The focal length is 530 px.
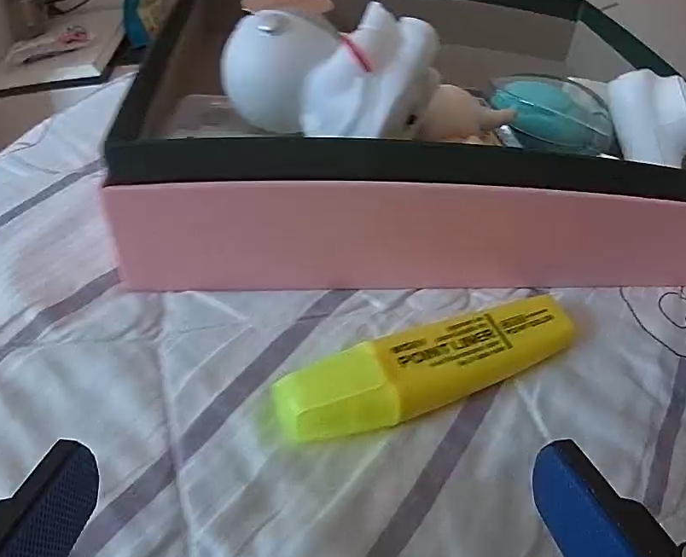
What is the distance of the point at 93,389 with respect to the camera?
0.14 metres

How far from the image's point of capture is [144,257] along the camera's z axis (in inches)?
6.46

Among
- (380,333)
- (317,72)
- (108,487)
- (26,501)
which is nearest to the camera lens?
(26,501)

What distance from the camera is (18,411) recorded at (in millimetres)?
133

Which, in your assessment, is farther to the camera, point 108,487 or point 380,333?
point 380,333

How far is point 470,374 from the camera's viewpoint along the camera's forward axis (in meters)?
0.15

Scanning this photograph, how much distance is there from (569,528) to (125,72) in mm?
1105

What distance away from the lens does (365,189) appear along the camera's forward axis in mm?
154

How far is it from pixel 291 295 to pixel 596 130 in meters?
0.17

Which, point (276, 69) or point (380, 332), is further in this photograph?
point (380, 332)

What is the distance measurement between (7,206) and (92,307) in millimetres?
79

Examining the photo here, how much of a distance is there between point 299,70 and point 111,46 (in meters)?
1.04

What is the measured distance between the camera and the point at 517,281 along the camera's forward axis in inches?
7.54

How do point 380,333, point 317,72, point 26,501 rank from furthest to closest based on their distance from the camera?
1. point 380,333
2. point 317,72
3. point 26,501

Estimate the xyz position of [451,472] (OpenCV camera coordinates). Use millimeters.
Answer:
(31, 55, 139)

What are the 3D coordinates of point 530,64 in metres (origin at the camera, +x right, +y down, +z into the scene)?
(0.140, -0.158, 0.349)

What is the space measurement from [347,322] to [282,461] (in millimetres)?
55

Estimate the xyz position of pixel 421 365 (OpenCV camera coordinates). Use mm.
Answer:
(23, 25, 149)

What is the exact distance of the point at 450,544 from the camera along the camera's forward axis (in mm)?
124

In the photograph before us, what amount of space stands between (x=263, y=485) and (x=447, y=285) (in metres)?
0.10

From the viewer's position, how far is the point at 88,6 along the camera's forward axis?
3.602 ft

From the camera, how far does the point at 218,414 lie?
14.5cm
